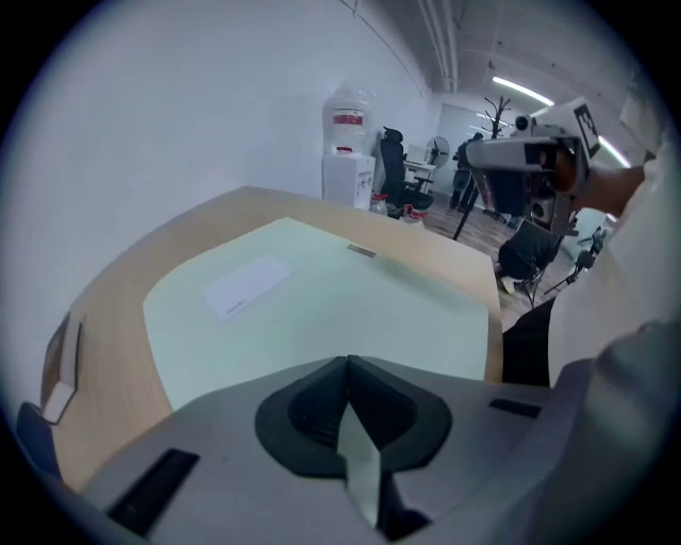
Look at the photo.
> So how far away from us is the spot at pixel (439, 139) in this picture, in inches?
about 109.5 in
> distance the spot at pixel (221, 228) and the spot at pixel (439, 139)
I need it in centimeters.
about 470.2 cm
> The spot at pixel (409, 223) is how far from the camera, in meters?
about 1.148 m
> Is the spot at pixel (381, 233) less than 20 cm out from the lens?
no
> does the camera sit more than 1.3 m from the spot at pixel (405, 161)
yes
